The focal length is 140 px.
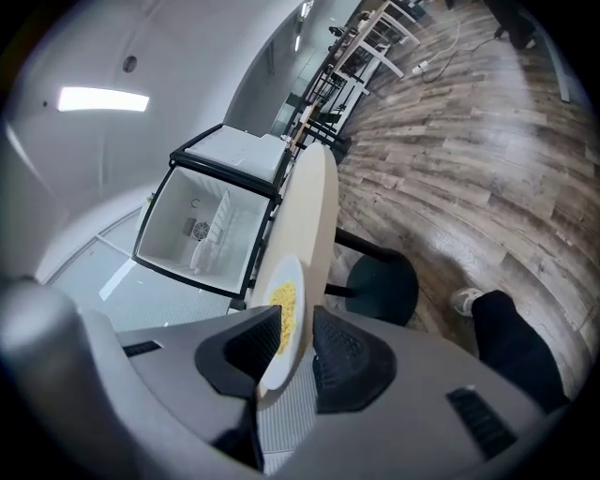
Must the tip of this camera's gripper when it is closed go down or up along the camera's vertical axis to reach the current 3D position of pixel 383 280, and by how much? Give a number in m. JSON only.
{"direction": "down", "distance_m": 0.208}

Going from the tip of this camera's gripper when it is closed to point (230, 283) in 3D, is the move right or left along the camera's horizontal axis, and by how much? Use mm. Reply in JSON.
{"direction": "left", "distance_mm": 271}

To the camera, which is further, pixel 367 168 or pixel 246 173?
pixel 367 168

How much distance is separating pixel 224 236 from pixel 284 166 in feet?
1.450

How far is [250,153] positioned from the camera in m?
0.565

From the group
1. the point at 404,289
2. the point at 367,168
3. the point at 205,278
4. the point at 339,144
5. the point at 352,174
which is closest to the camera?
the point at 205,278

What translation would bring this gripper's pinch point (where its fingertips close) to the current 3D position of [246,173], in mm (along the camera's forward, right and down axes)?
(377, -194, -296)

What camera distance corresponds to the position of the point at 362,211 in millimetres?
1201

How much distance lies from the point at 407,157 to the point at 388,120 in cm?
72.0

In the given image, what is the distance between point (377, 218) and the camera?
100.6 cm

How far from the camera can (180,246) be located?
56.7 cm

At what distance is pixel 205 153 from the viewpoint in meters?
0.446

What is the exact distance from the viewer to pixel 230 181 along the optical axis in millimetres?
496

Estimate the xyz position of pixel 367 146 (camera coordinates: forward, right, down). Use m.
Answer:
(1.377, 0.786, -1.067)

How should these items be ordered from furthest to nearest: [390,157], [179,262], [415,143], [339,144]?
[339,144]
[390,157]
[415,143]
[179,262]

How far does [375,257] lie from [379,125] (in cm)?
159.2

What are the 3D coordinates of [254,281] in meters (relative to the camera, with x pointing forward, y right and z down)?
(0.506, -0.170, 0.161)

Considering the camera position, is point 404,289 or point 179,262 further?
point 404,289

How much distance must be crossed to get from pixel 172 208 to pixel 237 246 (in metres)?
0.350

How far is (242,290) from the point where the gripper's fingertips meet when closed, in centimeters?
43.3

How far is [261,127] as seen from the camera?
277.3cm

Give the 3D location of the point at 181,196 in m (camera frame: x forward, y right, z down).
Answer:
(0.527, -0.547, -0.196)

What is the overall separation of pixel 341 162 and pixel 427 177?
4.648 ft

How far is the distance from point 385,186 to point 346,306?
1.001 m

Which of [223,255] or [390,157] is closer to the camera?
[223,255]

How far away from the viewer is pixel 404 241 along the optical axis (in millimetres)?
746

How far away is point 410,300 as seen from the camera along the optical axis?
595 mm
